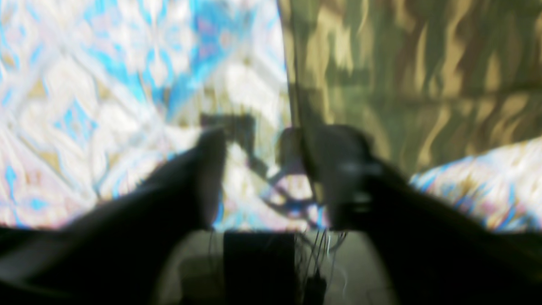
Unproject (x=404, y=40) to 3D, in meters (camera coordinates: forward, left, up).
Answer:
(0.174, -0.096, 0.080)

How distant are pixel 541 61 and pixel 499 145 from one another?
0.220 feet

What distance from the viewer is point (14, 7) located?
176mm

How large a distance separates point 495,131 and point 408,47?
0.099 meters

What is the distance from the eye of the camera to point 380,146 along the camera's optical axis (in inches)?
7.61

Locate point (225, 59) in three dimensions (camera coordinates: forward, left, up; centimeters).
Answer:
(18.0, 3.2, 6.6)

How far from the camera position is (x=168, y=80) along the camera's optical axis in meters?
0.184

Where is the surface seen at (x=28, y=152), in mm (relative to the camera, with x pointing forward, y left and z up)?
(201, 191, 0)

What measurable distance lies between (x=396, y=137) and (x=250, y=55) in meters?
0.127

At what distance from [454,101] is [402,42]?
0.202 ft

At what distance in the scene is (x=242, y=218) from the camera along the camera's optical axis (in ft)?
0.687

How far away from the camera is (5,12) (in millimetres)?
177

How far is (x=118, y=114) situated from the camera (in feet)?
0.628

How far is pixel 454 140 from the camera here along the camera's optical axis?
191mm

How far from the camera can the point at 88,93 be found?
188 mm

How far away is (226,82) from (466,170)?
204 millimetres

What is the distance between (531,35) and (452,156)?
3.99 inches

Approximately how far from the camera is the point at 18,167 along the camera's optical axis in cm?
20.5
